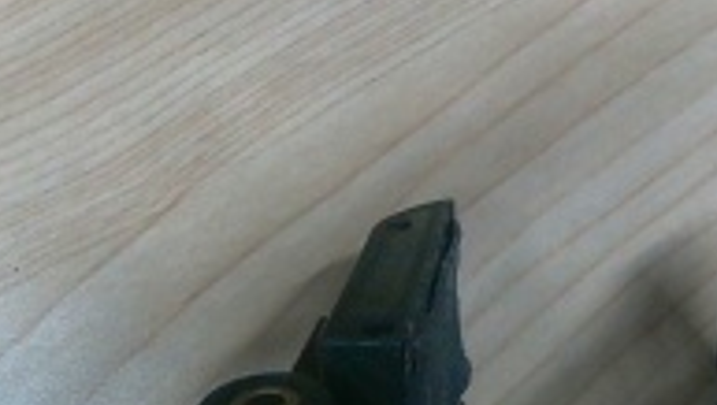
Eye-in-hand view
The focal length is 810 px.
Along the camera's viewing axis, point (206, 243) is 119 millimetres out.
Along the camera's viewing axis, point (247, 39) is 134 millimetres out.
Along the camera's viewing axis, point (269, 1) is 136 millimetres out.
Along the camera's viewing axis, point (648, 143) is 116 millimetres out.
